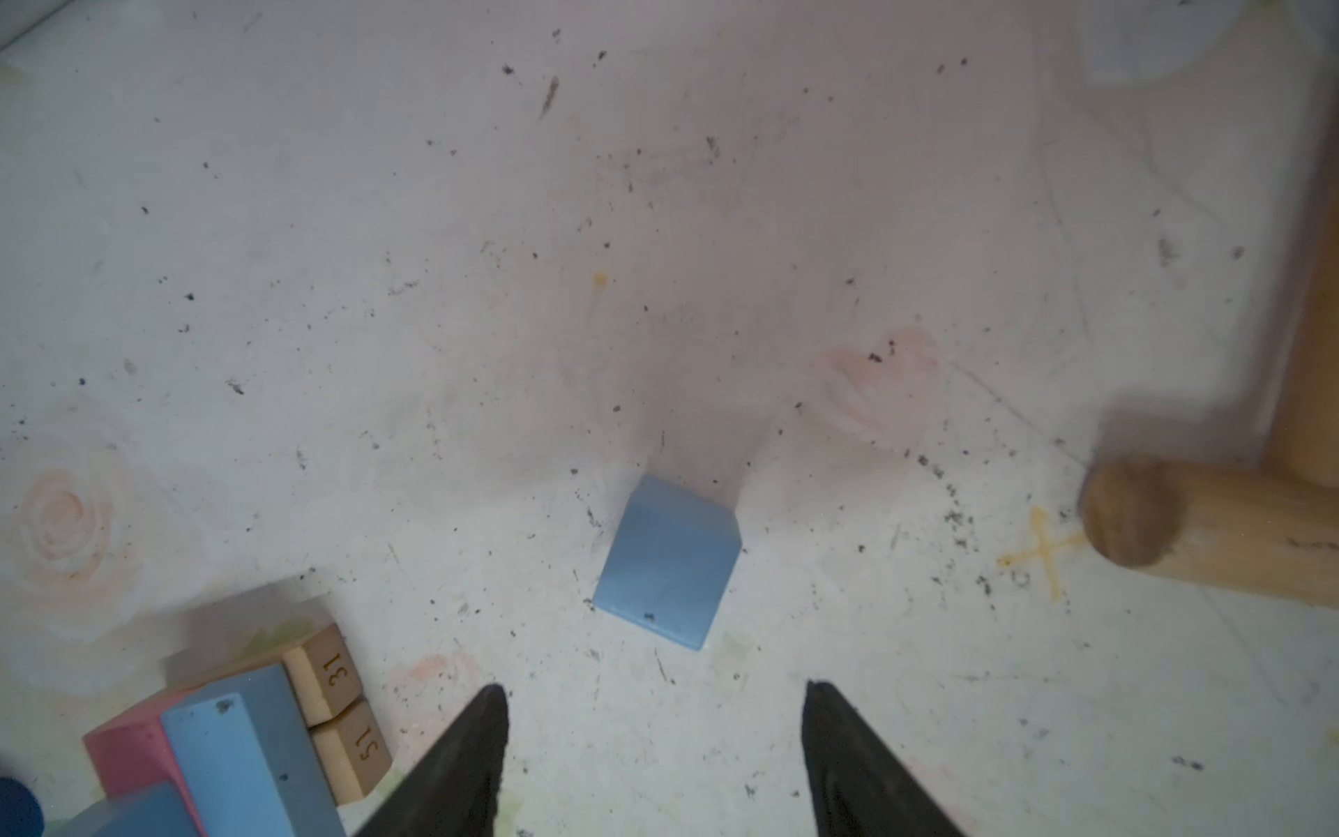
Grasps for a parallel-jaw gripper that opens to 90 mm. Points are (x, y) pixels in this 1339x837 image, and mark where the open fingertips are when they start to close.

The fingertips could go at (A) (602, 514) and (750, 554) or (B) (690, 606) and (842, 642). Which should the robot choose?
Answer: A

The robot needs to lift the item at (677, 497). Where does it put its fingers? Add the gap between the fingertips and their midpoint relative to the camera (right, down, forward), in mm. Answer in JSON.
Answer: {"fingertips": [[589, 509], [755, 580]], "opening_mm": 53, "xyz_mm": [4, 28, 140]}

